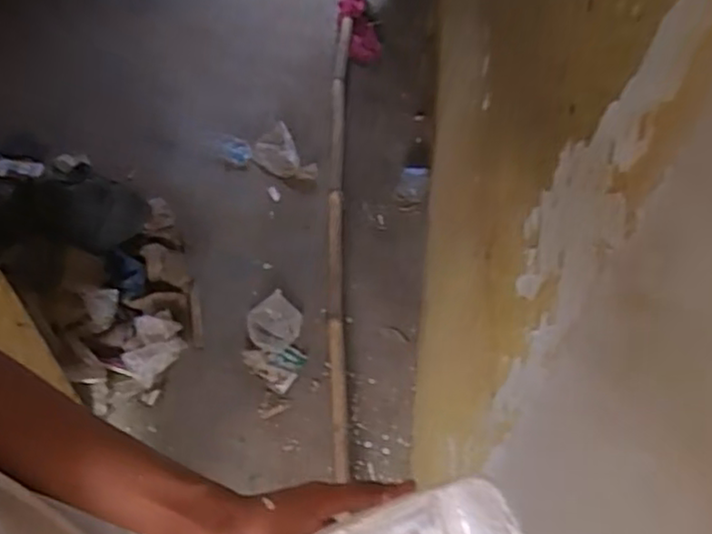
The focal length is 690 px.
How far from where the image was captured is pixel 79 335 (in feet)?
5.01

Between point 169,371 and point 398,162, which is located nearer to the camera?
point 169,371

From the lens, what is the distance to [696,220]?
0.51 m

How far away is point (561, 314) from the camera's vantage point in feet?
2.40

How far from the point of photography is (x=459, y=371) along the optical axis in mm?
1271

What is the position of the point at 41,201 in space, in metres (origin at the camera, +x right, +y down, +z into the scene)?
(-0.692, -0.146, 1.474)

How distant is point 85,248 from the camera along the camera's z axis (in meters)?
1.51

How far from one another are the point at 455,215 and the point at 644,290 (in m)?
0.83

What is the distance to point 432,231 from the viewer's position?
1492 millimetres

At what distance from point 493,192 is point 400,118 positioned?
97.9 centimetres

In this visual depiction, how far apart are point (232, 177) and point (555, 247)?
130.5cm

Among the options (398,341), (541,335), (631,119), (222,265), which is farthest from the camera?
(222,265)

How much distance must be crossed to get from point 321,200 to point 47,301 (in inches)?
29.51

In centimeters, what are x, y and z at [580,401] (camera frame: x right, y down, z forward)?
(19.5, 11.9, 63.0)

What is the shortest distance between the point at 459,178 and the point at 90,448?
1.06 metres

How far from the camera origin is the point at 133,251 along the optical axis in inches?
64.97

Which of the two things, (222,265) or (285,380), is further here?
(222,265)

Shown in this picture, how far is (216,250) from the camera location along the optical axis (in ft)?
6.22

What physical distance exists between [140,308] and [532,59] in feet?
3.41

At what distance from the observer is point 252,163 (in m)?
1.94

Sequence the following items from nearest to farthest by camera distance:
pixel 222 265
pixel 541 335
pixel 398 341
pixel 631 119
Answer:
1. pixel 631 119
2. pixel 541 335
3. pixel 398 341
4. pixel 222 265

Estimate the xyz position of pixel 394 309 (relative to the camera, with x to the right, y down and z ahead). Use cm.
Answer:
(9.1, 10.6, 174.1)

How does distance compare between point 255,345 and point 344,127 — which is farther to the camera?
point 344,127
